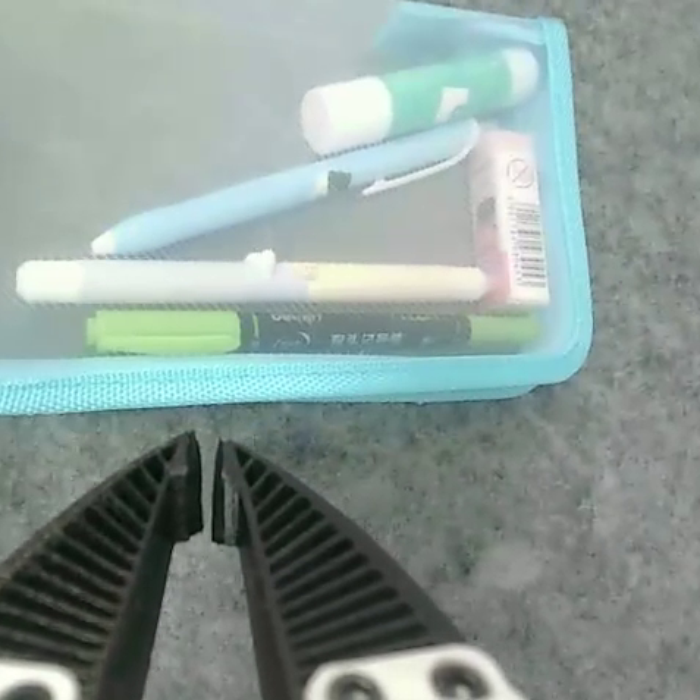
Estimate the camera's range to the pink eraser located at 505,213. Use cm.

From the viewpoint of this photo, the pink eraser located at 505,213 is 22.3 centimetres away.

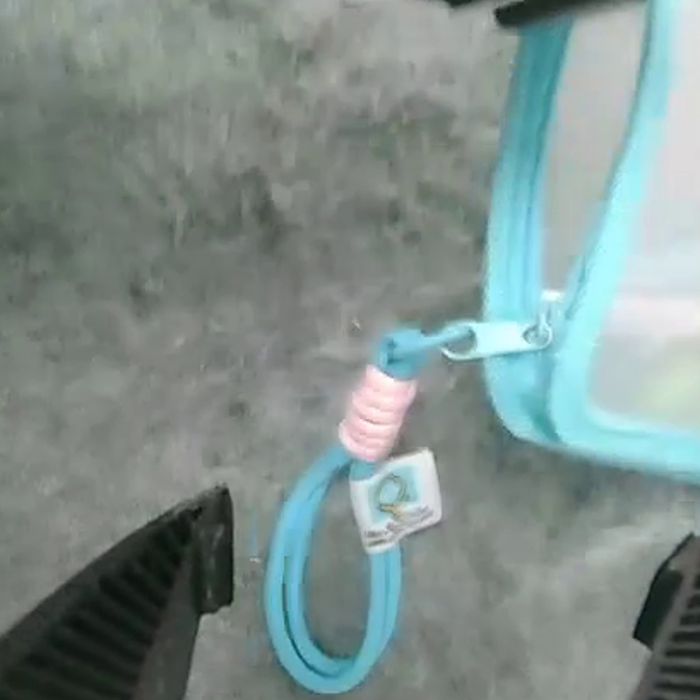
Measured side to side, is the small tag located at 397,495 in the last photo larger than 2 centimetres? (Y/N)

Y

